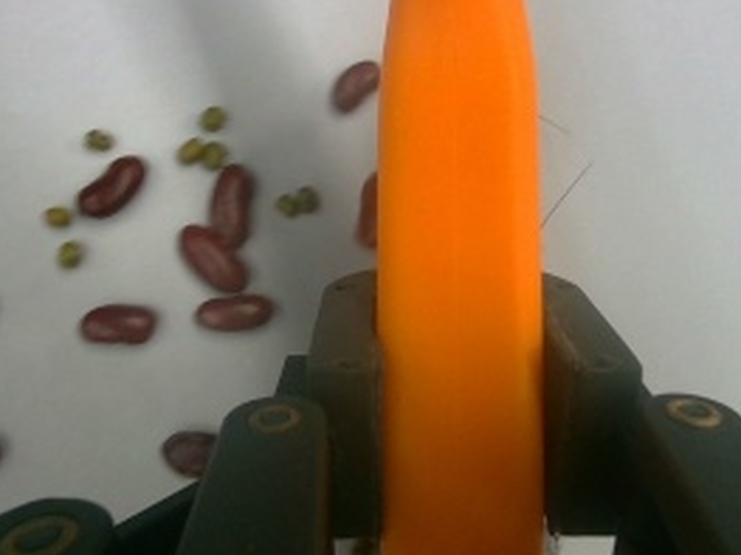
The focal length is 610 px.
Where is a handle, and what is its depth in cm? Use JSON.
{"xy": [460, 274], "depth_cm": 6.8}
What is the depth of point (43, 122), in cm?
11.7
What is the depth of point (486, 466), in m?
0.07
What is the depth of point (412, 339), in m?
0.07
